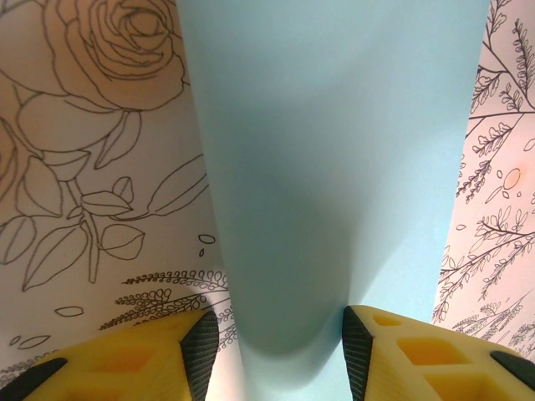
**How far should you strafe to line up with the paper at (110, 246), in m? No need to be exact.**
0.04 meters left

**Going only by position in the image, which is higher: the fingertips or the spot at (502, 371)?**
the fingertips

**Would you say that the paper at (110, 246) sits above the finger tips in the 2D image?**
yes

